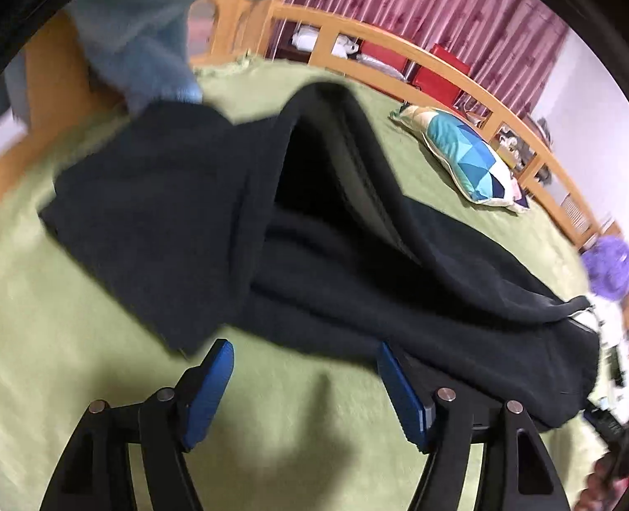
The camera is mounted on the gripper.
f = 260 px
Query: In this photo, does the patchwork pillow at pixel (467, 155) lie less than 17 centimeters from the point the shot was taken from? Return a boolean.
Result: False
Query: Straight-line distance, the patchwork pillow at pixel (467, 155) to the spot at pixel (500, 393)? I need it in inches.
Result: 17.3 inches
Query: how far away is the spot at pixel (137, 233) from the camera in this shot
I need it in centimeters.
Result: 15.6 centimeters
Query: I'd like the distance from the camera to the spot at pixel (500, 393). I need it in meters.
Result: 0.159 meters
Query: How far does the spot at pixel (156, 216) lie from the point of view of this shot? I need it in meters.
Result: 0.171 meters
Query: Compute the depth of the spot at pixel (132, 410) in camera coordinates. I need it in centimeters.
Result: 5.9 centimeters
